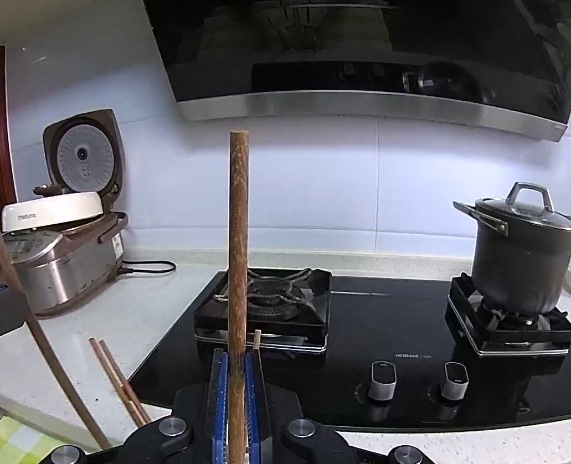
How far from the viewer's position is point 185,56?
60.6 centimetres

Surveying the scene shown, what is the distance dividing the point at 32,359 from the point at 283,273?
49.9 cm

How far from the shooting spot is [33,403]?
34.1 cm

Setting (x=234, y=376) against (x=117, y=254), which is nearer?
(x=234, y=376)

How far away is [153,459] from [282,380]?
404mm

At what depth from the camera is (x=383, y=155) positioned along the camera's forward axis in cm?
77.1

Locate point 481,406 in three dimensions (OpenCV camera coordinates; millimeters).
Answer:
(271, 214, 356)

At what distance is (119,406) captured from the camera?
36.5cm

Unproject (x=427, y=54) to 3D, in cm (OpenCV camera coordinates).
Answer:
(28.1, -34.4, 55.3)

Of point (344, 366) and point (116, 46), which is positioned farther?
point (116, 46)

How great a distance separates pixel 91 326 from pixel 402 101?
0.762 meters

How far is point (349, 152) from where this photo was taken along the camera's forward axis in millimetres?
781

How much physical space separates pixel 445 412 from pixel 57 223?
0.741 m

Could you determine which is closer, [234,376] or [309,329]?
[234,376]

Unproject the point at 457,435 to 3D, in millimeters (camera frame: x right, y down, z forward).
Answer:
(217, 228, 317)

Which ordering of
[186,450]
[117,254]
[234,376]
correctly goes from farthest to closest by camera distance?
[117,254]
[234,376]
[186,450]

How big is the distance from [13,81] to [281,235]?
1057 millimetres

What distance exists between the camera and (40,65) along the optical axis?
0.792 m

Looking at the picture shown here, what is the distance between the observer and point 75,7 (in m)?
0.723

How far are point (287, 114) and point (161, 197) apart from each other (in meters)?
0.395

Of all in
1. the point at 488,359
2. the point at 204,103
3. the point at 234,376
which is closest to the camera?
the point at 234,376

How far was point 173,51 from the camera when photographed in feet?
1.958

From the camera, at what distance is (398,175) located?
2.556 ft
